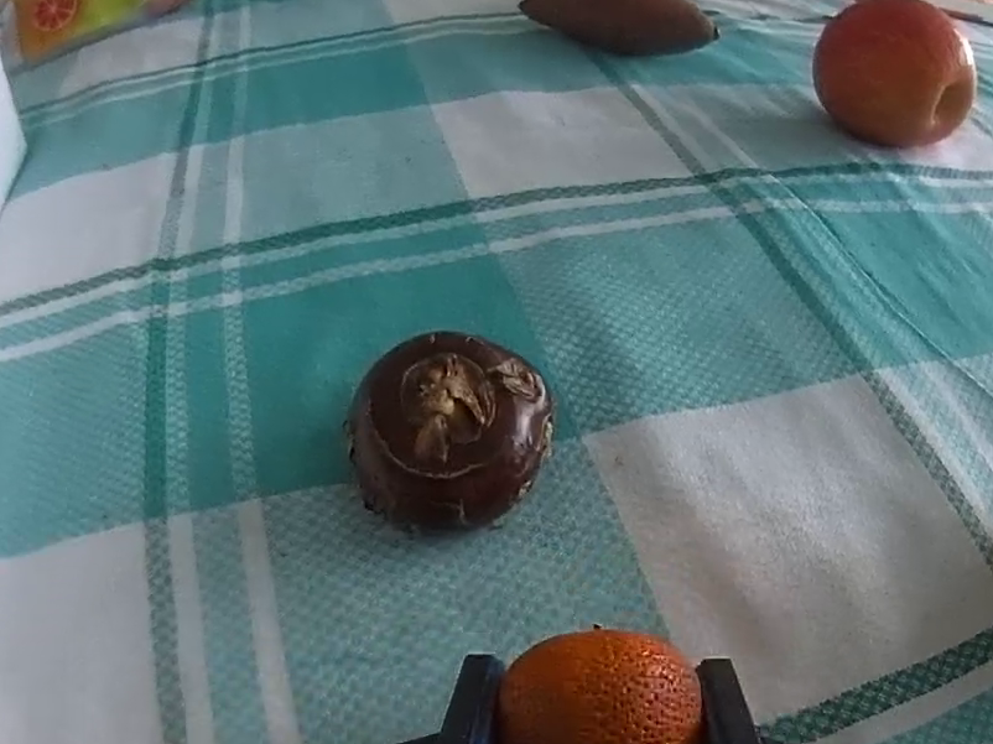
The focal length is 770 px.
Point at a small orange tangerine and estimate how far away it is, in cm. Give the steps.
Position in the image: (599, 738)
Endpoints: (495, 724), (706, 724)
Size in pixels = 706 − 495 = 211 px
Real size ≈ 2.9 cm
Distance from the camera = focal length × real size / size in pixels = 770 × 2.9 / 211 = 10.6 cm
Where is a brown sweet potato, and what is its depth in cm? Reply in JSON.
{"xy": [618, 17], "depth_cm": 29.2}
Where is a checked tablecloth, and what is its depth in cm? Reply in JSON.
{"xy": [727, 308], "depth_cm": 20.5}
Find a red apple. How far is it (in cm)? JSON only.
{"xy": [894, 67], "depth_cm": 24.2}
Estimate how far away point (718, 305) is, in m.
0.205
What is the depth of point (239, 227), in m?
0.210
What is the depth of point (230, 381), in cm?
17.3
